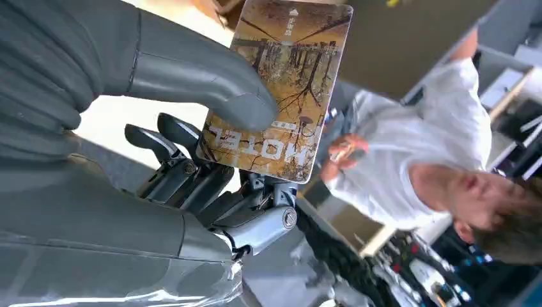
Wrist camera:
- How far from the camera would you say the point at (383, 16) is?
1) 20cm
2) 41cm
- 2
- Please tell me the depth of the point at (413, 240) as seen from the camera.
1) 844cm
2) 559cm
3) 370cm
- 3
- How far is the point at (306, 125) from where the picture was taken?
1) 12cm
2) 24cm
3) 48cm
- 1
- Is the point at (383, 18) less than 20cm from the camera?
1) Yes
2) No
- 2
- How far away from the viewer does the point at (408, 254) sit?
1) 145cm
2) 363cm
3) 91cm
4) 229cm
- 2
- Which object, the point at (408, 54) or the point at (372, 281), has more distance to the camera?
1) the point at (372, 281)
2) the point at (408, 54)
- 1
